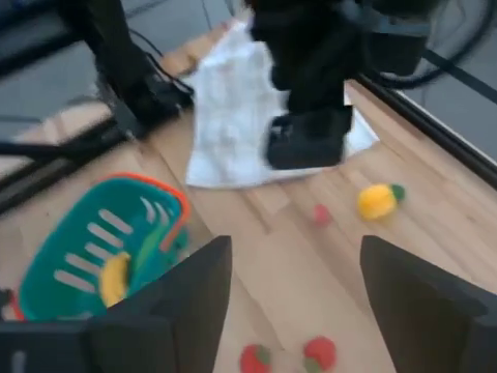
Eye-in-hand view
Gripper needs to go left or right to reach the red strawberry located at [255, 356]?
A: right
B: left
-> B: left
The yellow fruit located at [379, 200] within 30 centimeters of the fingers' ends?
A: No
B: Yes
-> A: No
How far forward of the tool tip is the red strawberry located at [255, 356], along the tool axis?
A: 48 centimeters
B: 24 centimeters
-> B: 24 centimeters
